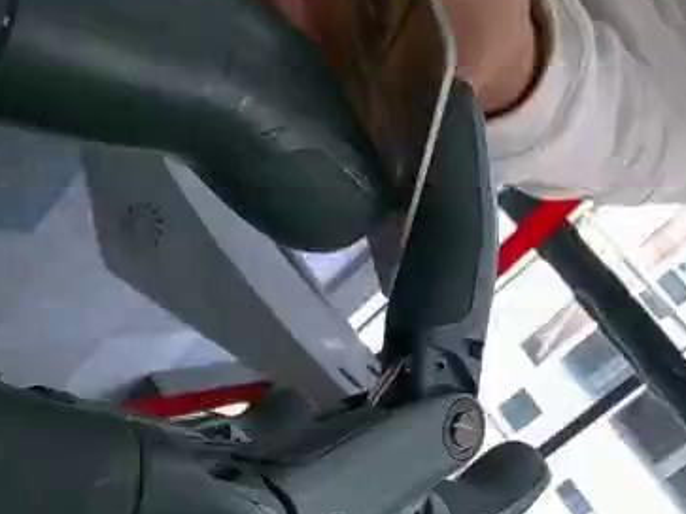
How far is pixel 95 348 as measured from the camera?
2928 millimetres

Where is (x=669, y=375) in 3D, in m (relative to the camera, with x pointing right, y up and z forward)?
(1.350, -0.487, 3.286)

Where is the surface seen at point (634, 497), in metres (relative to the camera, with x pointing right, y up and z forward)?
(1.286, -1.064, 3.524)

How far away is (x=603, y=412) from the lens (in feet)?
11.69

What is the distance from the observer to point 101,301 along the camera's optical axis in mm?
2674

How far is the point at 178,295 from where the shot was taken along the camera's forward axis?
136.9cm

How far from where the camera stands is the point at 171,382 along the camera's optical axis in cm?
363.4

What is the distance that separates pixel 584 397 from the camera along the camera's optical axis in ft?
11.90

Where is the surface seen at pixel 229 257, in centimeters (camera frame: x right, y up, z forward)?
(-17.9, -0.1, 132.9)

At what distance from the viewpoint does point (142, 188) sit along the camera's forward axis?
4.639 ft

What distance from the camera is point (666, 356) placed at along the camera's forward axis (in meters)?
3.30

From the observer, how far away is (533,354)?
3771 millimetres
